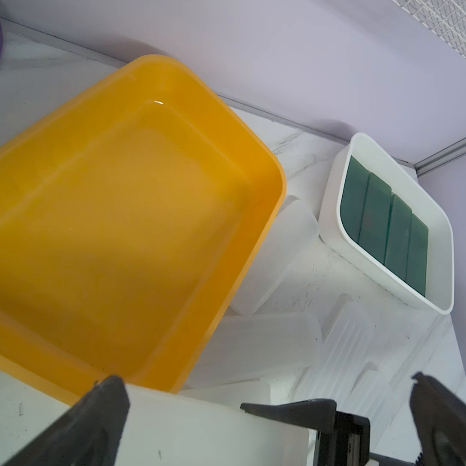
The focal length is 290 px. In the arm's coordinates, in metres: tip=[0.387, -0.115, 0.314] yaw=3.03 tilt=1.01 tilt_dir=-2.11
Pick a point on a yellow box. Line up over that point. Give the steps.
Yellow box: at (73, 260)
Going straight down, the gripper lands at: (128, 371)
Gap right in the picture ≈ -0.075 m
Gap up in the picture ≈ 0.105 m
Picture right, in the arm's axes = (cos(yaw), sin(yaw)) = (cos(3.03), sin(3.03)) = (-0.994, 0.111)
Picture up, in the arm's axes = (-sin(yaw), cos(yaw)) = (-0.111, -0.994)
Move = gap right × picture right + gap up × picture up = -0.075 × (-0.994, 0.111) + 0.105 × (-0.111, -0.994) = (0.063, -0.113) m
Target = tip + move = (0.387, -0.115) + (0.063, -0.113) = (0.450, -0.228) m
Distance to move = √(0.063² + (-0.113)²) = 0.129 m
Already lined up (within 0.02 m)? 0.129 ≥ 0.02, so no
